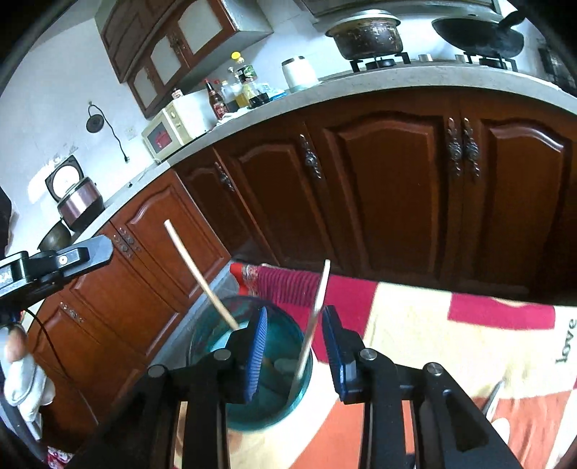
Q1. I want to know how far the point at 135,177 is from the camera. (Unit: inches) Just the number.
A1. 47.9

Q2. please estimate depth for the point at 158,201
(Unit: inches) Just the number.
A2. 37.4

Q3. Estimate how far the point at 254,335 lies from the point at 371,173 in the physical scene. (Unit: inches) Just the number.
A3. 22.5

